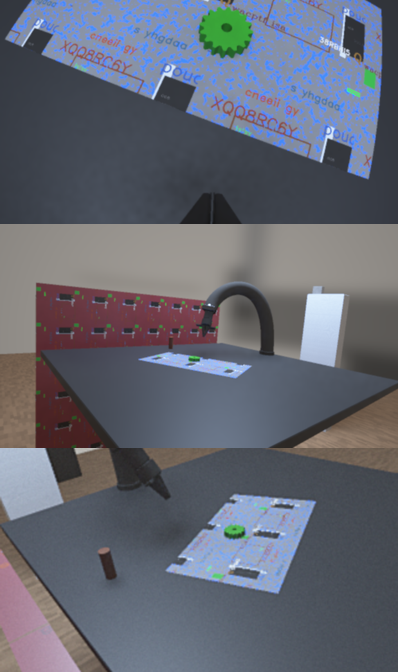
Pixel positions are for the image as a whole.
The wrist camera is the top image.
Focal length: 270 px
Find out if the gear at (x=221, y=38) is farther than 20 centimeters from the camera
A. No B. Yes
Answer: B
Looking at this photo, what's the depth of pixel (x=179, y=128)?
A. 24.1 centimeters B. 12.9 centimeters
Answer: A
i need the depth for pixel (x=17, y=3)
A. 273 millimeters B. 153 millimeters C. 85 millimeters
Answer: A
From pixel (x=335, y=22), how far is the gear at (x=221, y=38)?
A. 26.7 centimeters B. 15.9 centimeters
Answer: B
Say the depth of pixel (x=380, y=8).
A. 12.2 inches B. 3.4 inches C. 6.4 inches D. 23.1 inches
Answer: A
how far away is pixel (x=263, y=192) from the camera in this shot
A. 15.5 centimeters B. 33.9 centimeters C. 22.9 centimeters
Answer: C
